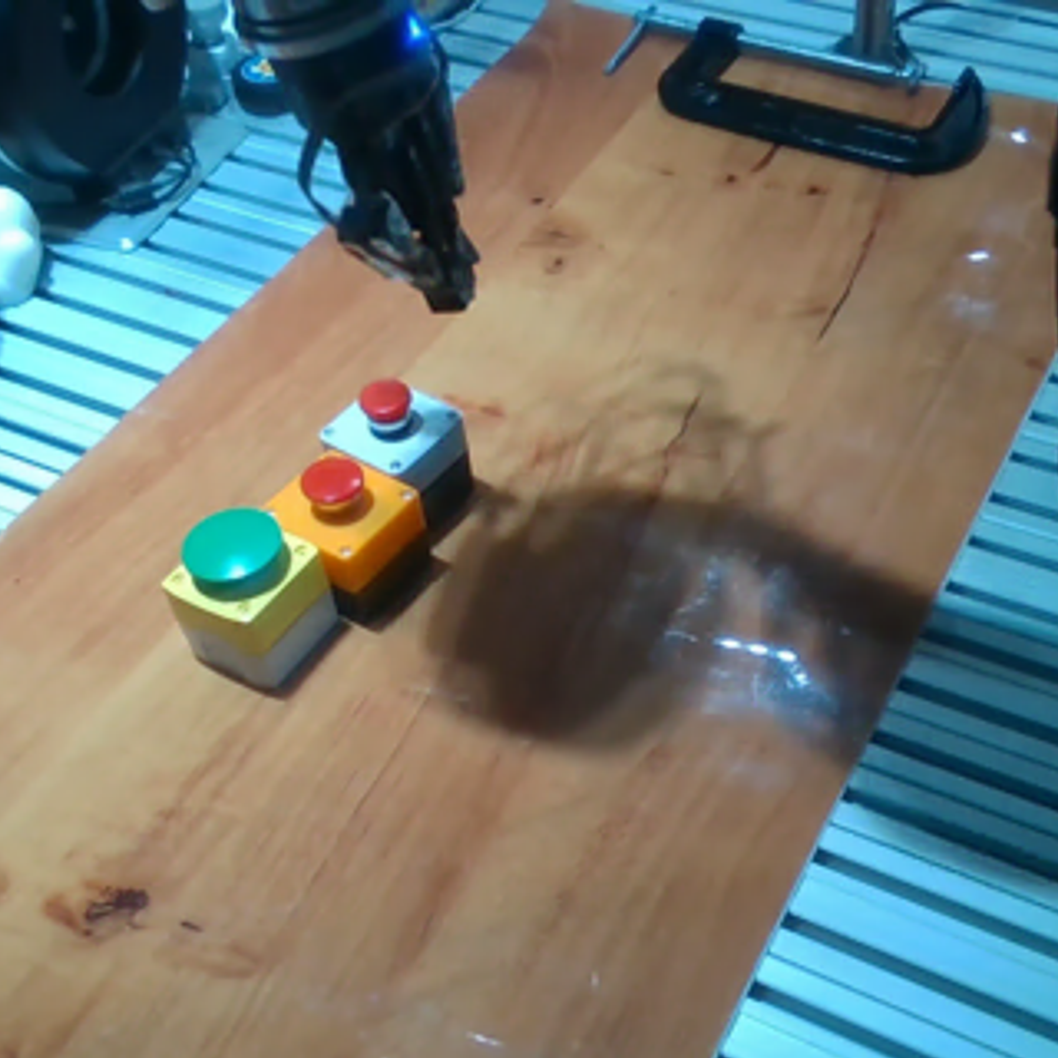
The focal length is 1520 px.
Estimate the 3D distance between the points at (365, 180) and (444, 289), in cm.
8.9
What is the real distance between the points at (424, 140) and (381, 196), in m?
0.04
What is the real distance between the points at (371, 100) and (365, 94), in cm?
0.5
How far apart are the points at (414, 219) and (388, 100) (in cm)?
7.7
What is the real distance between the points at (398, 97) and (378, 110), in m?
0.01
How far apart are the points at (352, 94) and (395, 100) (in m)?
0.02
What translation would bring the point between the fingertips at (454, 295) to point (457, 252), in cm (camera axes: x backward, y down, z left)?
1.7, -2.0, -0.4
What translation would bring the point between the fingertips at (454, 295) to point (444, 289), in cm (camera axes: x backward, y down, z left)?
2.7, 0.2, 0.2
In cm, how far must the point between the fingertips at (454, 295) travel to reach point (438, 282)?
3.2
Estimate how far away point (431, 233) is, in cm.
79.8
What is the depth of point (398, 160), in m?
0.76
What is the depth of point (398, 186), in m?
0.77
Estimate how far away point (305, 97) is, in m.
0.72
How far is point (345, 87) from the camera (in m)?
0.71
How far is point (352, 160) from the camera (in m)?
0.74
